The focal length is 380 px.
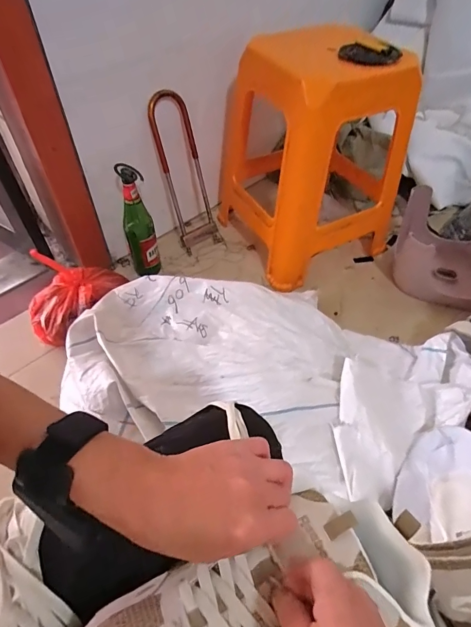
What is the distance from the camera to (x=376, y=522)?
316 millimetres

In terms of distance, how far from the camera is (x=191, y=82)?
97.4cm

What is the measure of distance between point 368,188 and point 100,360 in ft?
2.949

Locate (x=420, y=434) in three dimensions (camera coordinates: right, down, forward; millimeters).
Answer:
(347, 228, 720)

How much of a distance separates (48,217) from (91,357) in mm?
521

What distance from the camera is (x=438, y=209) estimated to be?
3.620 ft

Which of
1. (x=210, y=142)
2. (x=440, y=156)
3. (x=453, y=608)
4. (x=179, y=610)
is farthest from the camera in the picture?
(x=210, y=142)

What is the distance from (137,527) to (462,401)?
0.678m

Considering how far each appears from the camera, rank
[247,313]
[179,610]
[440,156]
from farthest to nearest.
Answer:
[440,156] > [247,313] > [179,610]

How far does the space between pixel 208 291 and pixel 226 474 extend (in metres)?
0.575

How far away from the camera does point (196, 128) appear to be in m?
1.236

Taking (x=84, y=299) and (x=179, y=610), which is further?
(x=84, y=299)

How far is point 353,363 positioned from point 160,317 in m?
0.393

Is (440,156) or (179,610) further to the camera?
(440,156)

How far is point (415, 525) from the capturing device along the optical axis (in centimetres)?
30.7

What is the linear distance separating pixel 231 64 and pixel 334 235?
529 mm

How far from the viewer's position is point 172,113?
2.943ft

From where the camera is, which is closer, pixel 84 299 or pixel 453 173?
pixel 84 299

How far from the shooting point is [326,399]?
72.2 cm

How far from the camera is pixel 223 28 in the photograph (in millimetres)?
804

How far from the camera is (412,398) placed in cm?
73.4

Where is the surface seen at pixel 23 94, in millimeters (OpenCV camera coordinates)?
(-446, -462, 808)

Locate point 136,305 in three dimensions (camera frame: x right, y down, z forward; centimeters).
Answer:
(-20.5, -1.6, 79.7)
